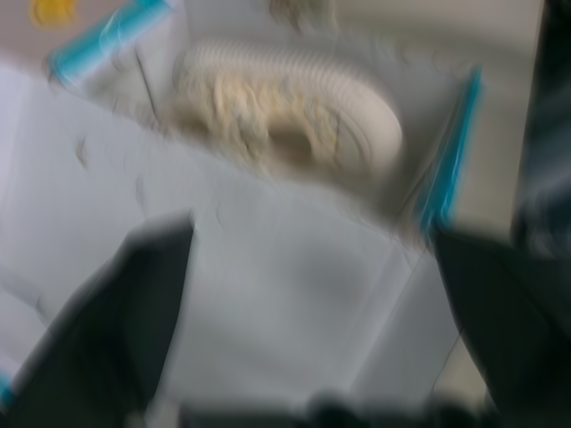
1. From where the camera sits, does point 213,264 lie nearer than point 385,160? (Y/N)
Y
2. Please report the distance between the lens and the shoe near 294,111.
~217 mm
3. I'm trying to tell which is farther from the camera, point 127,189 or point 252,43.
point 252,43
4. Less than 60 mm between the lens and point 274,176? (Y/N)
N
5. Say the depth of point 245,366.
~158 mm
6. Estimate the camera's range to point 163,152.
~153 mm
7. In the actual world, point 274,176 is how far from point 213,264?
~47 mm
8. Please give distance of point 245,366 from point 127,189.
~97 mm
